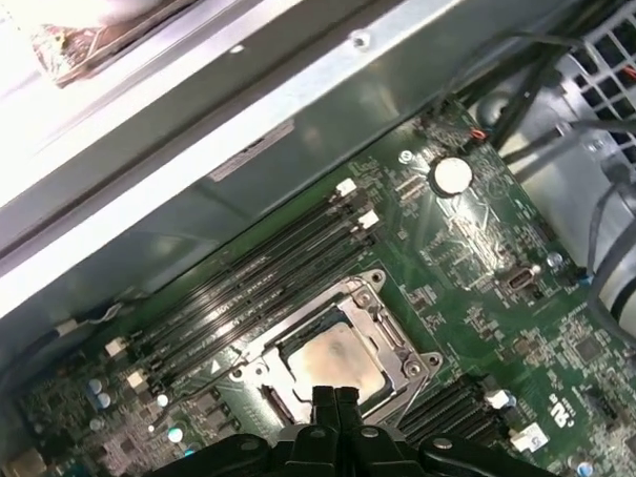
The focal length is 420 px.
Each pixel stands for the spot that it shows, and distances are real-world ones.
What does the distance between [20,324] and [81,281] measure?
2.7 cm

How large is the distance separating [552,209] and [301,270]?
15.3 centimetres

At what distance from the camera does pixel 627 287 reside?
239mm

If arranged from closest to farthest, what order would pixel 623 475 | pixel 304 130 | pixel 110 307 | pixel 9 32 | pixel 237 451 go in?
pixel 237 451
pixel 304 130
pixel 110 307
pixel 623 475
pixel 9 32

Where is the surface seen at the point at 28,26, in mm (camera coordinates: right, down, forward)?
(-177, -130, 251)

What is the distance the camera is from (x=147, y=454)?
227 millimetres

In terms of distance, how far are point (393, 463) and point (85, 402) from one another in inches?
7.96

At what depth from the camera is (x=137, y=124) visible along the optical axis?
0.084 m

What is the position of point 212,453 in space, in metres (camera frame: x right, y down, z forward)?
(-0.026, 0.053, 0.101)

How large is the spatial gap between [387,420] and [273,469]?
138 millimetres

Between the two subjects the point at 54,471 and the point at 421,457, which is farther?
the point at 54,471

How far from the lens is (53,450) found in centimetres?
21.2

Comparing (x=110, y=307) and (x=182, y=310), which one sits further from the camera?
(x=182, y=310)

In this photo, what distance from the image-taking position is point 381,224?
234 millimetres

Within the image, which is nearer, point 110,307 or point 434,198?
point 110,307

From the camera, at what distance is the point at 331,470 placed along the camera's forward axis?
92 mm

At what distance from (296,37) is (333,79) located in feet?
0.037

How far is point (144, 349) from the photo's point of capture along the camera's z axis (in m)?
0.224

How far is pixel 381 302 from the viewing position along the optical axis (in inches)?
8.95

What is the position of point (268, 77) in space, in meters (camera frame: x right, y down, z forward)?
(-0.010, -0.033, 0.086)

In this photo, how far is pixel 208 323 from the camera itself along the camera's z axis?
23.0 cm

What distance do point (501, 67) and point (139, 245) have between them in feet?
0.749

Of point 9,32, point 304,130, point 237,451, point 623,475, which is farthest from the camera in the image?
point 9,32
